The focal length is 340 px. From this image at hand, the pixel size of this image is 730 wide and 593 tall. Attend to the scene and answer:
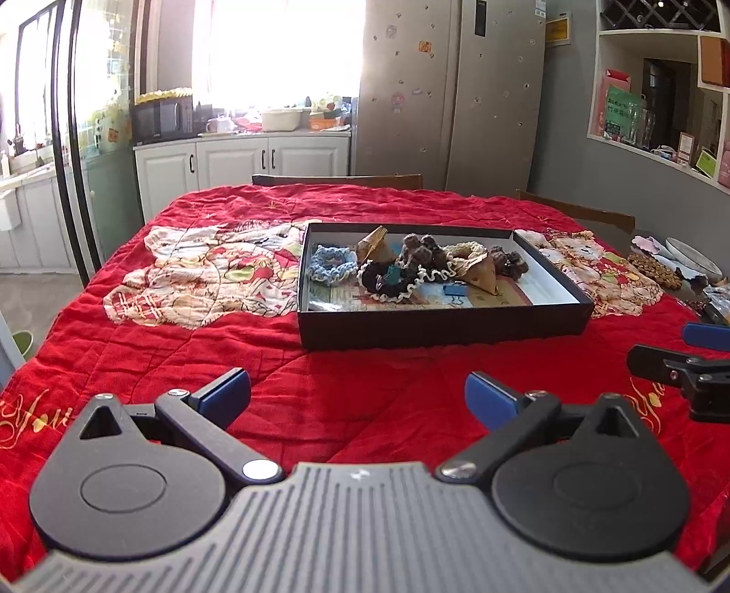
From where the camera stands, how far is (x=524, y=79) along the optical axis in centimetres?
128.8

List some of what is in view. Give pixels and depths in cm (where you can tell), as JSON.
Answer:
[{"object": "brown woven trivet", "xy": [653, 269], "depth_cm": 53.8}, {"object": "shallow black box", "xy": [438, 325], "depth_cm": 29.7}, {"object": "plate", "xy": [694, 254]}, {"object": "red quilted cloth", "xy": [206, 347], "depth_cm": 28.8}, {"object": "light blue scrunchie", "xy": [331, 264], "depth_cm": 40.7}, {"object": "blue binder clip", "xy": [455, 291], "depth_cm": 38.5}]

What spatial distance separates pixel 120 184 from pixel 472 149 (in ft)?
6.896

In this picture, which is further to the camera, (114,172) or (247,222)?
(114,172)

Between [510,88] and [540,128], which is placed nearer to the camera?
[510,88]

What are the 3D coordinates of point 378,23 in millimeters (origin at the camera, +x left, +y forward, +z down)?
(-76, 1144, -1165)

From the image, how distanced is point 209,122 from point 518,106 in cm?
174.1

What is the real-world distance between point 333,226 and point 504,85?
1425 millimetres

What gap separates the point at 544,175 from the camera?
1.498 m

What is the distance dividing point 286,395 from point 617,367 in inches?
13.19

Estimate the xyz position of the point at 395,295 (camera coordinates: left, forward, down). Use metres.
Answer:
(-0.036, 0.356, 0.006)

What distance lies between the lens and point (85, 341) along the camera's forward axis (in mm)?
266

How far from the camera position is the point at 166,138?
1.657 metres

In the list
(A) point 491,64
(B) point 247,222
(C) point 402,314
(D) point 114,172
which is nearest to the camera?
(C) point 402,314

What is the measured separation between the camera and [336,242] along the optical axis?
470 mm

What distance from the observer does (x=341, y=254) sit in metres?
0.415

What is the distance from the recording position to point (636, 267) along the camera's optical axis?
0.545 metres

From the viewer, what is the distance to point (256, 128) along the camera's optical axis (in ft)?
5.923
